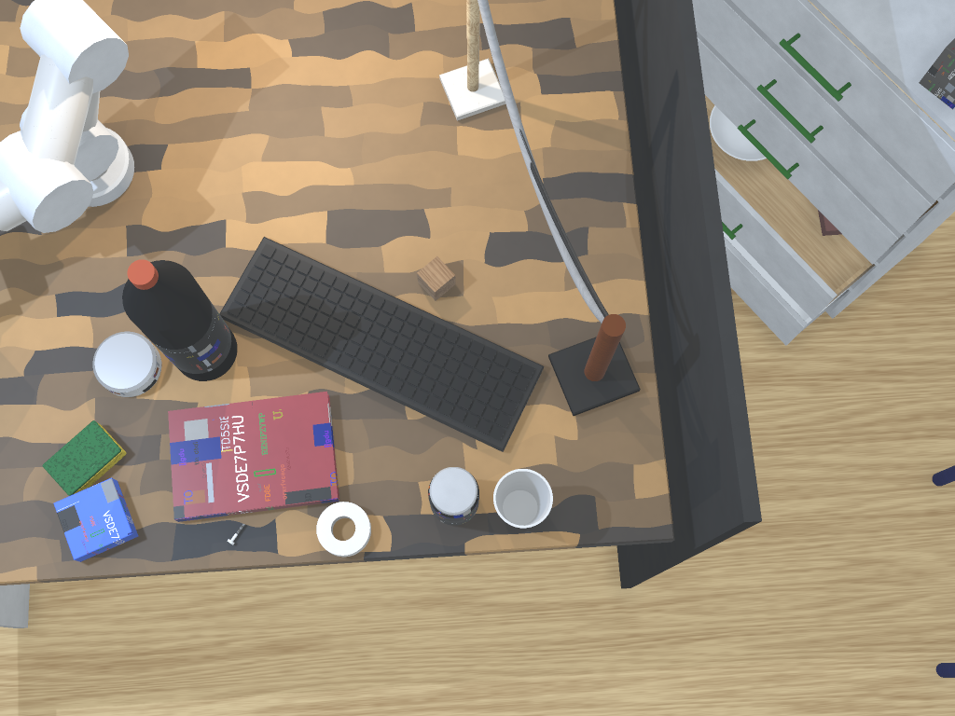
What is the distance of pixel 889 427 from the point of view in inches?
91.19

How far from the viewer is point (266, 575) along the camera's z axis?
2.225 m

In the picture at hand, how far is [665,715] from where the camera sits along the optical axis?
2.157 meters

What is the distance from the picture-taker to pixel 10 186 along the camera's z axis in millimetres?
1337

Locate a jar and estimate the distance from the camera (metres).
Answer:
(453, 496), 1.376 metres

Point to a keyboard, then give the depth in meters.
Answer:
(382, 343), 1.512 meters

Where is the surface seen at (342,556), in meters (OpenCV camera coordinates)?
(-0.175, 0.257, 1.440)

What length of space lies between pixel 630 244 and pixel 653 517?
387 mm

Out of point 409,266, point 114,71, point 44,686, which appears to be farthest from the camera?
point 44,686

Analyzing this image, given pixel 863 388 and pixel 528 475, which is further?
pixel 863 388

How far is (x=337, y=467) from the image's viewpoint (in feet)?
4.862

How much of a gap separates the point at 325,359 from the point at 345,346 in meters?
0.033

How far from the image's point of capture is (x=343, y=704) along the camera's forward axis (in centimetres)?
215.9

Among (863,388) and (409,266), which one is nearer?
(409,266)

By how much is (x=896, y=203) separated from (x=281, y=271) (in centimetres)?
106.0

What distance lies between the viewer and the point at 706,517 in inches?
55.65

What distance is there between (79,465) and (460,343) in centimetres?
52.6

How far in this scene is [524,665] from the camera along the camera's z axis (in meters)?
2.181

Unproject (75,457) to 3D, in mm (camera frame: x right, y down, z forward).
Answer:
(-528, 130, 1455)
